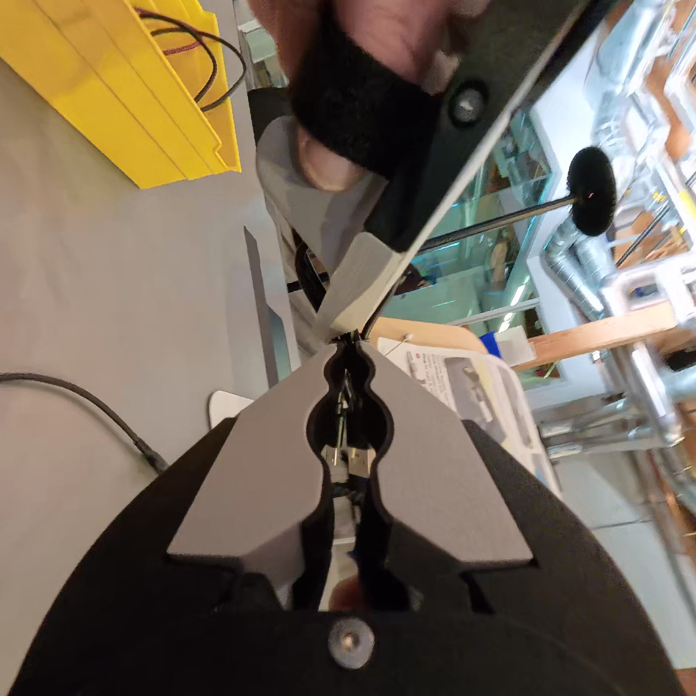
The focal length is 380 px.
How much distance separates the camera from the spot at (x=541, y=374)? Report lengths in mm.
It's 4403 mm away.
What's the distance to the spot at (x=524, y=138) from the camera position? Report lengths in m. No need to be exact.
Close to 4.36 m.
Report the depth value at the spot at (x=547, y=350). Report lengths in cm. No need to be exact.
The depth is 272 cm.
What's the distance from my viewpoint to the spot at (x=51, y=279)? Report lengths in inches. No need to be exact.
About 10 in.
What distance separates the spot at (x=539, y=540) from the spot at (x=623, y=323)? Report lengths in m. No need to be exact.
Roughly 3.22 m.
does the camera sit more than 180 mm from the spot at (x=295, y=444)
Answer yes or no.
no
